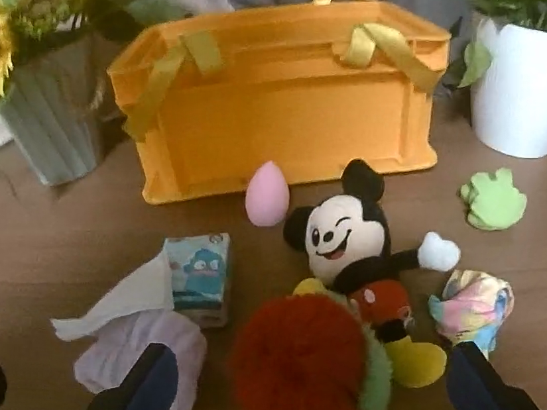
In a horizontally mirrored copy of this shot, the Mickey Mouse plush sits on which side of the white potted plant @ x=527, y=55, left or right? Right.
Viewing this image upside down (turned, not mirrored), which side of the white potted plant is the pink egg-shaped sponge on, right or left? Right.
